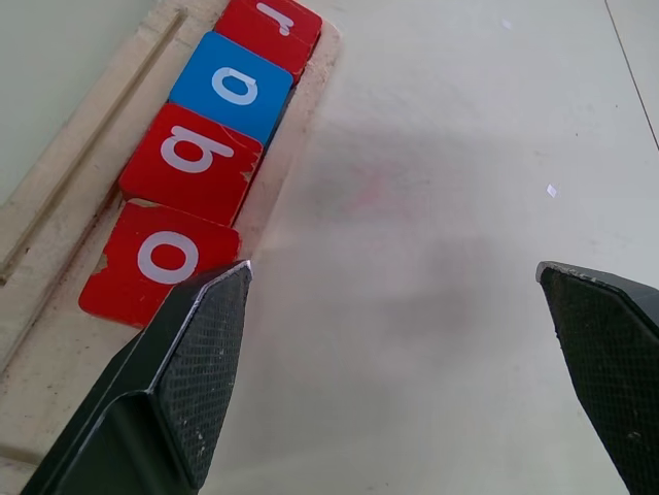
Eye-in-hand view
Planning a pinch grasp: is the small blue square narrower than the 19 millimeters finger gap? (Y/N)
N
Please tell me the depth of the small blue square as seen from the camera. I need it in mm. No need to be exact. Number only.
127
